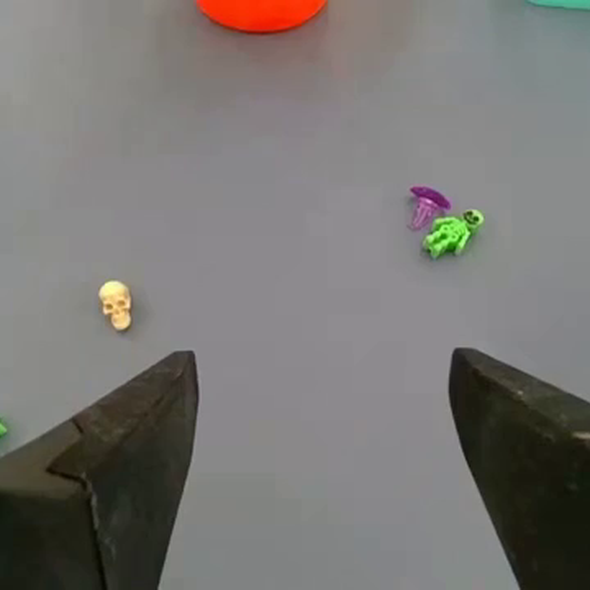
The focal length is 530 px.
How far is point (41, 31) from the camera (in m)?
0.367
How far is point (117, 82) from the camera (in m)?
0.342
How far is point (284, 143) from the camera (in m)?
0.316
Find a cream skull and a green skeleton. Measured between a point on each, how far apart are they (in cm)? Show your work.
Cream skull: pixel (117, 302), depth ≈ 25.8 cm
Green skeleton: pixel (451, 231), depth ≈ 27.5 cm
Difference in the image plane ≈ 17.2 cm
Depth difference = 27.5 - 25.8 = 1.7 cm
Straight-line distance = √(difference in the image plane² + depth difference²) = √(17.2² + 1.7²) = 17.3 cm
